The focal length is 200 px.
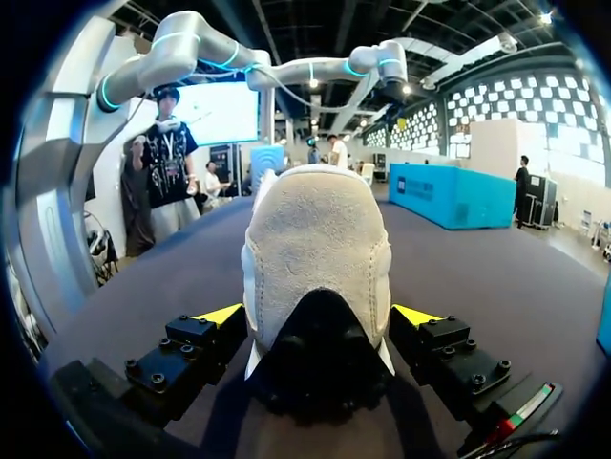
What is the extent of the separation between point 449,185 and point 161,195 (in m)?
1.65

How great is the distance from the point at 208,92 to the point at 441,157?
19.856 feet

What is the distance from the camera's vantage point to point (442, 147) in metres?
4.83

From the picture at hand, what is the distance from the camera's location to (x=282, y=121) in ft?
20.83

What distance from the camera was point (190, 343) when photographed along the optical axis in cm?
6.1

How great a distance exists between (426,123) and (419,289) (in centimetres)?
696.4

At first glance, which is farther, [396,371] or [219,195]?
[219,195]

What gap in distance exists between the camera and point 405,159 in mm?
5957

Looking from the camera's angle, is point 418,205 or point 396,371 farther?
point 418,205

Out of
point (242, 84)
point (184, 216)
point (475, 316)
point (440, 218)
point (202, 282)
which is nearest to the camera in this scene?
point (475, 316)

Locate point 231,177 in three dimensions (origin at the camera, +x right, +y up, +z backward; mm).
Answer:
(-1823, 1205, -3796)

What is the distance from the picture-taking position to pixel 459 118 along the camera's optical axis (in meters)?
3.95

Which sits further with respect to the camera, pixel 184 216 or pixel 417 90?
pixel 417 90

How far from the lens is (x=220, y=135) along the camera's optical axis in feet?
5.10

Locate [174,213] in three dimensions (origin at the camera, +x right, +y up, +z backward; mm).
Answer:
(-1116, 166, -1255)

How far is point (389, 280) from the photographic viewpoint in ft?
0.71

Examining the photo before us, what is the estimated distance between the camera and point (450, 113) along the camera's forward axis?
4187 millimetres

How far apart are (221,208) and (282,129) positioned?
6.82 m

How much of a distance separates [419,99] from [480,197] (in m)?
6.78

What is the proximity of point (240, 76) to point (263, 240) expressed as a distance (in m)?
2.23

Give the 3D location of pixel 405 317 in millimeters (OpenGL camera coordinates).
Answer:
(44, -42, -90)

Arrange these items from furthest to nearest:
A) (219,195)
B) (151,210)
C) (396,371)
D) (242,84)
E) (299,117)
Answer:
1. (299,117)
2. (219,195)
3. (242,84)
4. (151,210)
5. (396,371)

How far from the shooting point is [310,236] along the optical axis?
63mm
